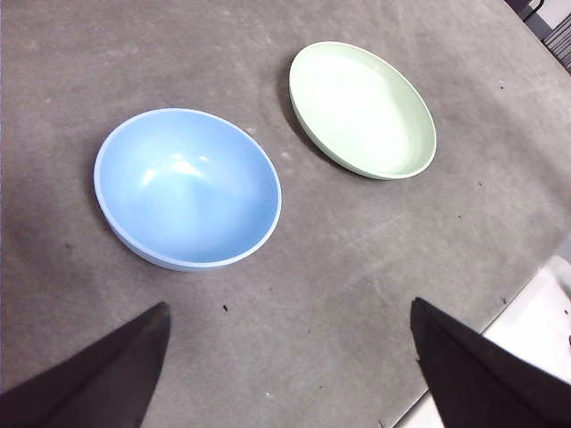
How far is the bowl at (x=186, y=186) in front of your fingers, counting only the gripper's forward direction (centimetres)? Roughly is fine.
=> 23 centimetres
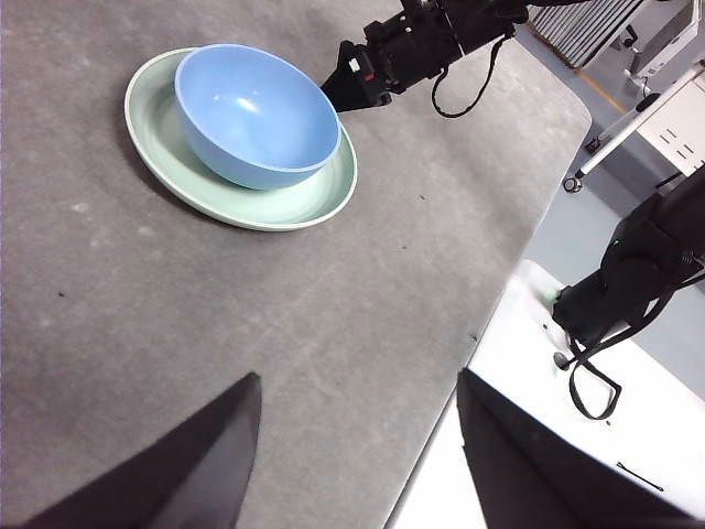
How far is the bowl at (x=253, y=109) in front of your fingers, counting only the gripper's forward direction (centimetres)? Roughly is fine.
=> 38 centimetres
